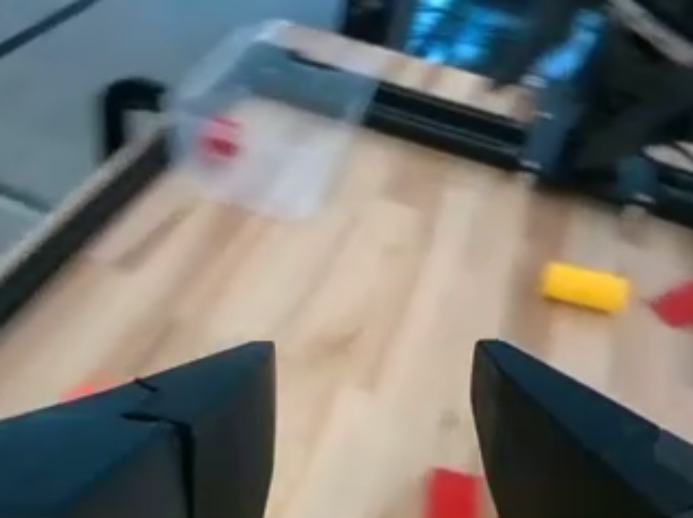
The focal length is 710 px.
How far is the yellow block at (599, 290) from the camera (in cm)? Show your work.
Real size ≈ 6.7 cm
Opposite edges: (544, 278), (629, 298)
Size in the image = √((629 − 544)² + (298 − 278)²) = 87 px
Distance = focal length × real size / size in the image = 710 × 6.7 / 87 = 54.7 cm
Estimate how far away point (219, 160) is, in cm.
58.6
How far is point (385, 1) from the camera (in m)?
2.500
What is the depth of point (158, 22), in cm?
265.9
